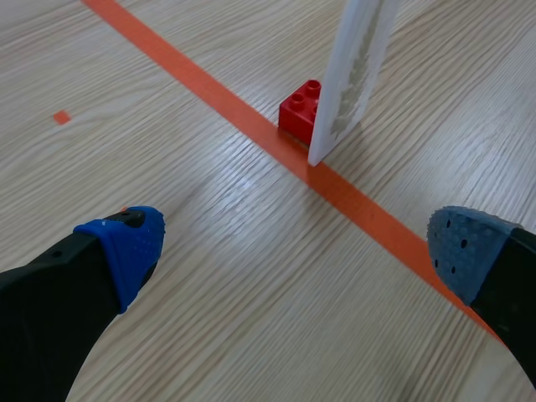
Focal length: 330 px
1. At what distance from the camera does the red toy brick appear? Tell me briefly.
In this image, the depth of the red toy brick is roughly 7.7 inches.
